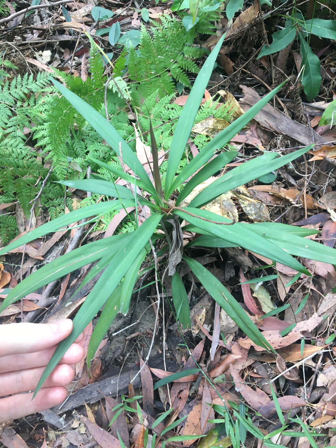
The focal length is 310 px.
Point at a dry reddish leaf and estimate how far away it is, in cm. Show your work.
Pixel: (286, 338)
Endpoints: (241, 346), (321, 321)
Size in the image = √((321 - 241)² + (346 - 321)²) = 84 px
Physical size ≈ 14.6 cm
Distance from the camera = focal length × physical size / size in the image = 310 × 14.6 / 84 = 53.9 cm
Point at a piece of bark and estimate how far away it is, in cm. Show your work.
Pixel: (279, 120)
Endpoints: (240, 86), (327, 144)
Size in the image = √((327 - 240)² + (144 - 86)²) = 105 px
Physical size ≈ 22.9 cm
Distance from the camera = focal length × physical size / size in the image = 310 × 22.9 / 105 = 67.6 cm
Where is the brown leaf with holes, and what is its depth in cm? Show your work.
Pixel: (248, 391)
Endpoints: (230, 372), (263, 405)
Size in the image = √((263 - 230)² + (405 - 372)²) = 47 px
Physical size ≈ 7.8 cm
Distance from the camera = focal length × physical size / size in the image = 310 × 7.8 / 47 = 51.4 cm
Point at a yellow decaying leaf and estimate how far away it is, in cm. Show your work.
Pixel: (210, 126)
Endpoints: (191, 130), (229, 123)
Size in the image = √((229 - 191)² + (130 - 123)²) = 39 px
Physical size ≈ 8.4 cm
Distance from the camera = focal length × physical size / size in the image = 310 × 8.4 / 39 = 66.8 cm
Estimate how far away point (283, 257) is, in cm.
36.0
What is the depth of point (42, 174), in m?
0.709
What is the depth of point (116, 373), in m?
0.554
